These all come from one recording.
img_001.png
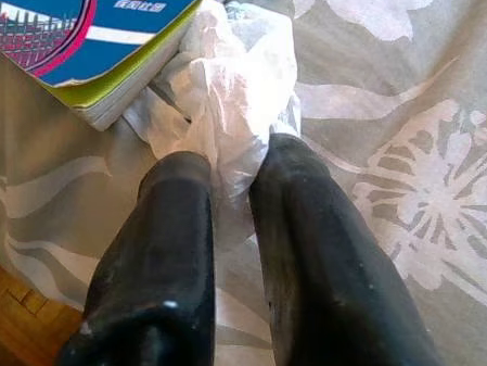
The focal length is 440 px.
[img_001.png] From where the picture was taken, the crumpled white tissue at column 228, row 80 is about 115 mm away.
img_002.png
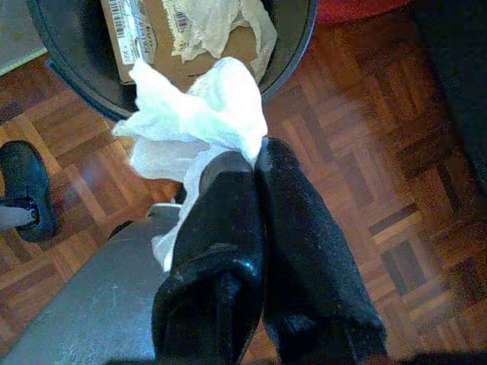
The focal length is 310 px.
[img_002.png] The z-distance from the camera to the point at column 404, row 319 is 772 mm.
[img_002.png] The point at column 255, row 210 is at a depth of 61 mm.
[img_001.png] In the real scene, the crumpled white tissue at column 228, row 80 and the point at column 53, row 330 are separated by 638 mm, point to point.
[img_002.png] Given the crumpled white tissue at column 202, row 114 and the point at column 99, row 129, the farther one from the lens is the point at column 99, row 129.
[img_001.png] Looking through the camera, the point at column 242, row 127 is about 107 mm away.
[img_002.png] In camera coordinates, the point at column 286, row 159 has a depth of 78 mm.
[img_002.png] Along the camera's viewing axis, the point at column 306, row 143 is 671 mm out.
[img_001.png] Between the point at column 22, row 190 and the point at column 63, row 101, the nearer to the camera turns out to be the point at column 63, row 101.
